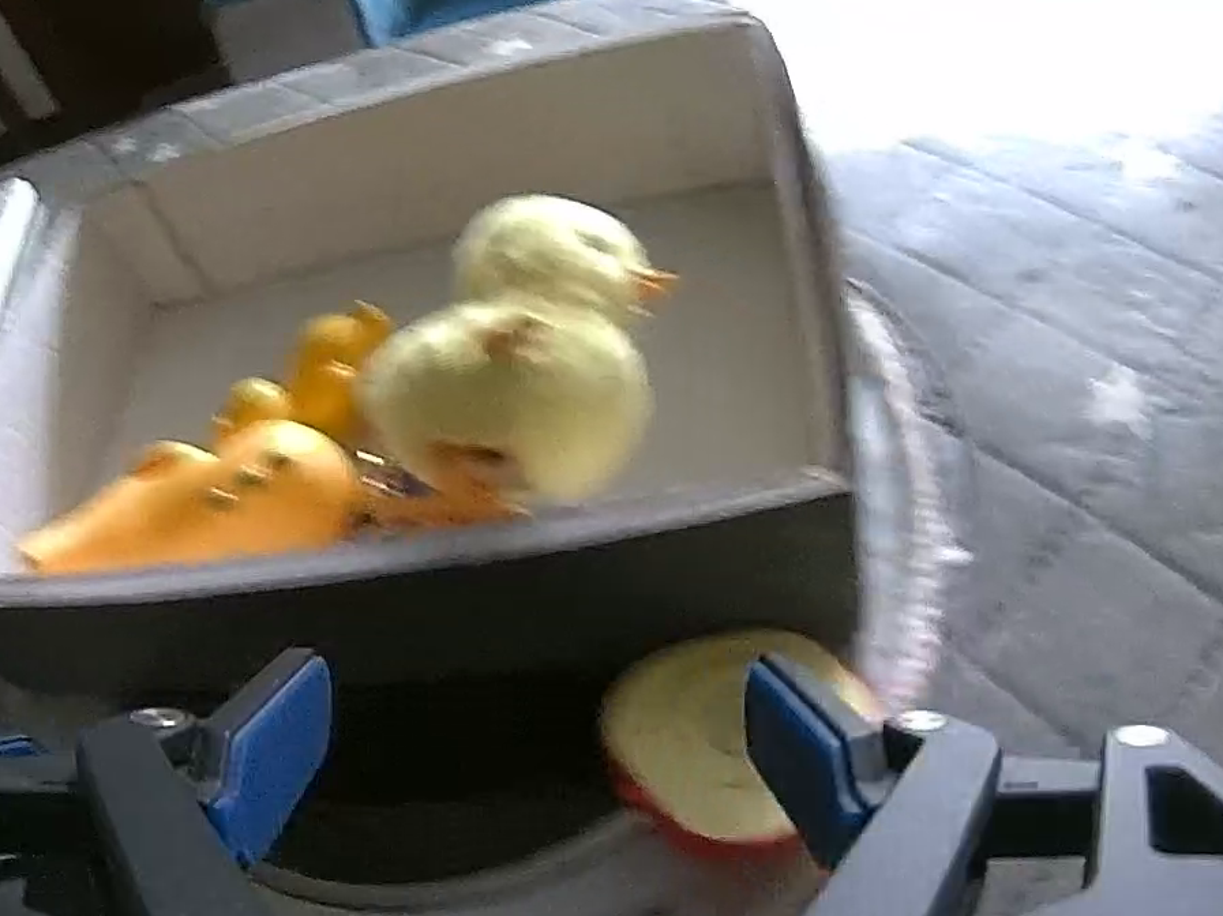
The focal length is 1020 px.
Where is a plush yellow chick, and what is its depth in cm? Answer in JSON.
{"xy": [531, 247], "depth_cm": 23.6}
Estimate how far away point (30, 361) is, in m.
0.343
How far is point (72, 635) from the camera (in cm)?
26.0
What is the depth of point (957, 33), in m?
0.395
